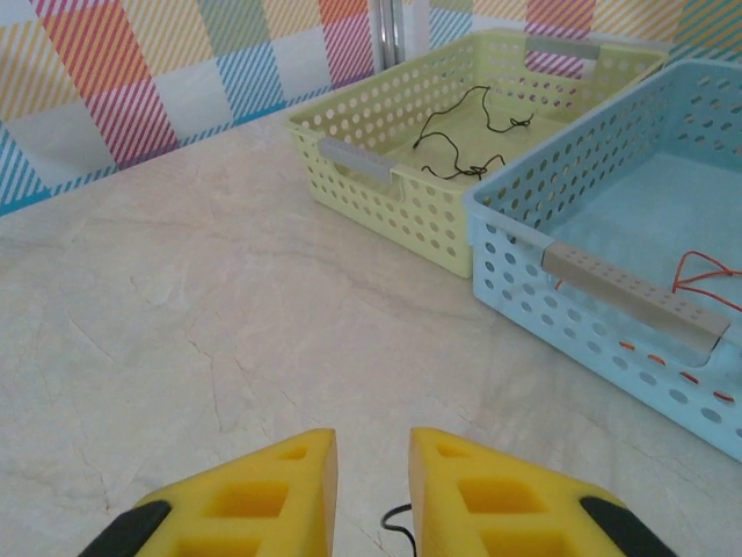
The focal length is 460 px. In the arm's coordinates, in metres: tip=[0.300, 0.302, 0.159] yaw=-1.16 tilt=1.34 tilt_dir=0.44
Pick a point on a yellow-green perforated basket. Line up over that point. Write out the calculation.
Yellow-green perforated basket: at (383, 107)
Spot straight below the gripper: below the image
Offset right in the image ≈ 0.007 m
Offset up in the image ≈ 0.421 m
Image right, in the arm's axes = (cos(yaw), sin(yaw)) = (cos(-1.16), sin(-1.16)) = (0.399, -0.917)
Image up, in the arm's axes = (-sin(yaw), cos(yaw)) = (0.917, 0.399)
Move = offset right × image right + offset up × image up = 0.007 × (0.399, -0.917) + 0.421 × (0.917, 0.399) = (0.389, 0.162) m
Goal = tip + move = (0.300, 0.302) + (0.389, 0.162) = (0.689, 0.464) m
Distance to move = √(0.389² + 0.162²) = 0.421 m
Lined up already (within 0.02 m)? 0.421 ≥ 0.02, so no
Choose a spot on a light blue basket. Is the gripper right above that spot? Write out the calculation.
Light blue basket: at (634, 186)
Spot straight below the gripper: below the image
Offset right in the image ≈ 0.217 m
Offset up in the image ≈ 0.303 m
Image right, in the arm's axes = (cos(yaw), sin(yaw)) = (cos(-1.16), sin(-1.16)) = (0.399, -0.917)
Image up, in the arm's axes = (-sin(yaw), cos(yaw)) = (0.917, 0.399)
Move = offset right × image right + offset up × image up = 0.217 × (0.399, -0.917) + 0.303 × (0.917, 0.399) = (0.364, -0.078) m
Goal = tip + move = (0.300, 0.302) + (0.364, -0.078) = (0.664, 0.224) m
Distance to move = √(0.364² + (-0.078)²) = 0.372 m
Lined up (within 0.02 m)? 0.372 ≥ 0.02, so no
